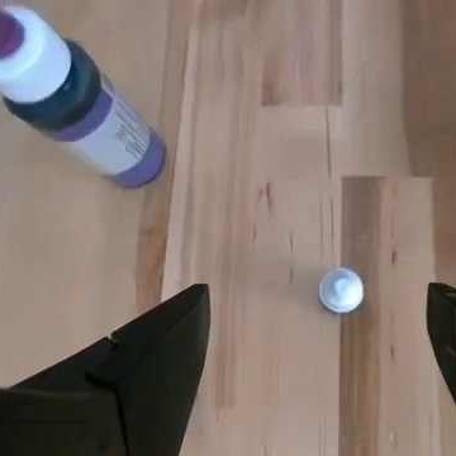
Operator: Right or left: which way to slide the gripper toward the tiny white bottle near 341,291?
Options: left | right
Robot: right
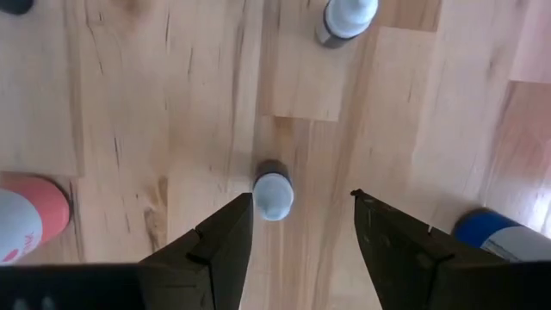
Operator: Right or left: which way to slide the gripper toward the white cap near 273,194?
Options: right | left
Robot: left
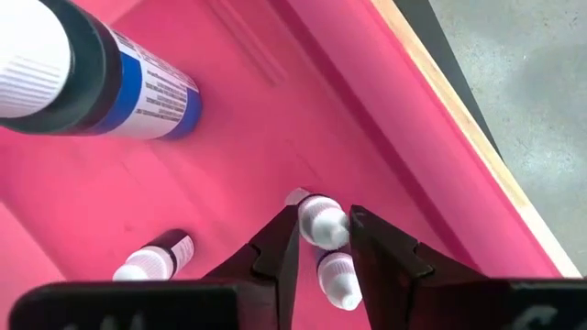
Operator: Right or left: which way to slide the gripper toward the blue-labelled bottle near 120,83?
Options: left | right
Robot: left
